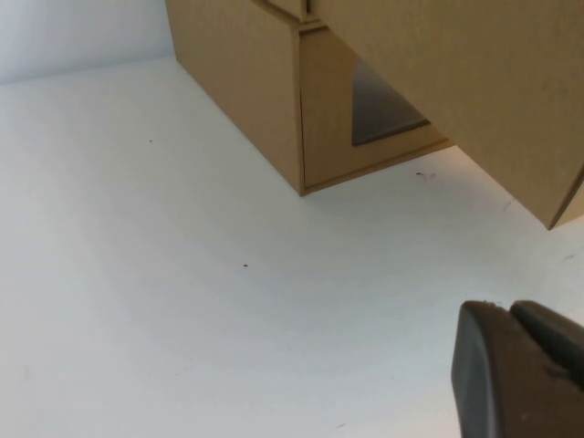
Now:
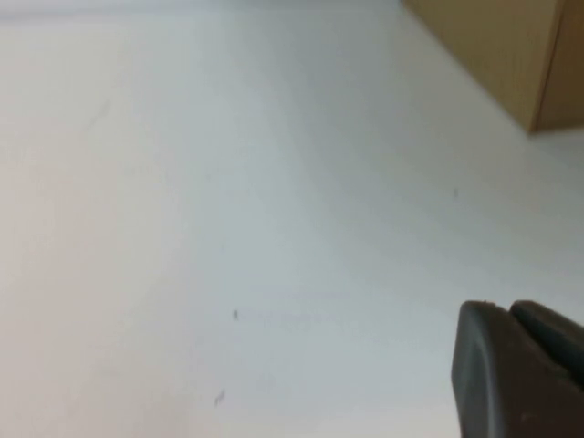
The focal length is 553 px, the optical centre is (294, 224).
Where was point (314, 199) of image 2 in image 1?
[127, 303]
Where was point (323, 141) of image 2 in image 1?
[130, 239]
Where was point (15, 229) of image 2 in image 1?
out of view
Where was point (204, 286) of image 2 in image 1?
[25, 424]
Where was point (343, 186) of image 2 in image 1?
[154, 283]
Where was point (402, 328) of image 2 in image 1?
[221, 417]
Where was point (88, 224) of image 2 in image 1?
out of view
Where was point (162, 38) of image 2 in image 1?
out of view
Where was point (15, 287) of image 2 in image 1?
out of view
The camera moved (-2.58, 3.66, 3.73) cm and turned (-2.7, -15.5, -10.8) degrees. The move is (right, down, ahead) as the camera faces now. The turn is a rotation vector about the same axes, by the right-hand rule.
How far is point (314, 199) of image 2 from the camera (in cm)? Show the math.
In image 1: (127, 303)
Lens distortion: small
Without the rotation = (127, 303) rotated by (2.7, 15.5, 10.8) degrees = (272, 256)
Disparity in y = 256 − 199 = 57 px
Pixels from centre = 256 − 224 = 32 px
Depth = (focal length × move down − pixels from centre × move ahead) ÷ disparity = (553 × 3.66 − 32 × 3.73) ÷ 57 = (2023.98 − 119.36) ÷ 57 = 1904.62 ÷ 57 = 33.4 cm
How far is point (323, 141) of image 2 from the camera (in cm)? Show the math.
In image 1: (130, 239)
Lens distortion: small
Without the rotation = (130, 239) rotated by (2.7, 15.5, 10.8) degrees = (286, 197)
Disparity in y = 197 − 141 = 56 px
Pixels from centre = 197 − 224 = -27 px
Depth = (focal length × move down − pixels from centre × move ahead) ÷ disparity = (553 × 3.66 − (-27) × 3.73) ÷ 56 = (2023.98 − (-100.71)) ÷ 56 = 2124.69 ÷ 56 = 37.9 cm
